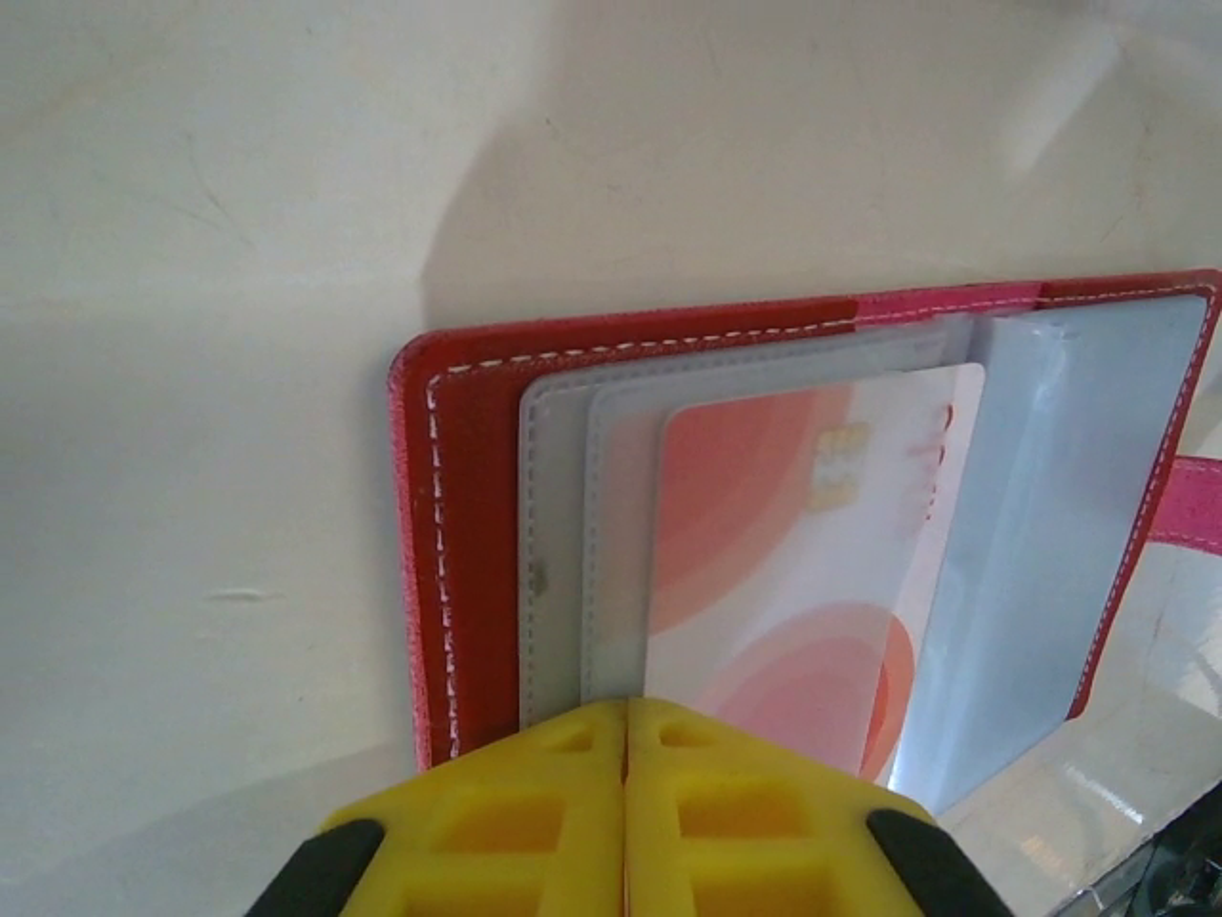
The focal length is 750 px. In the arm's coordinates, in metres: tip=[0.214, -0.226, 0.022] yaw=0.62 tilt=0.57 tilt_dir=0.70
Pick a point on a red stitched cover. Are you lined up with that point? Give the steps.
Red stitched cover: at (461, 383)
Going straight down, the gripper lands at: (591, 699)
Gap right in the image ≈ -0.015 m
Gap up in the image ≈ 0.049 m
Image right, in the arm's axes = (cos(yaw), sin(yaw)) = (cos(0.62), sin(0.62)) = (0.814, 0.581)
Image up, in the arm's axes = (-sin(yaw), cos(yaw)) = (-0.581, 0.814)
Move = gap right × image right + gap up × image up = -0.015 × (0.814, 0.581) + 0.049 × (-0.581, 0.814) = (-0.041, 0.031) m
Target = tip + move = (0.214, -0.226) + (-0.041, 0.031) = (0.173, -0.195) m
Length of the move = √((-0.041)² + 0.031²) = 0.051 m
Lined up (within 0.02 m)? 0.051 ≥ 0.02, so no
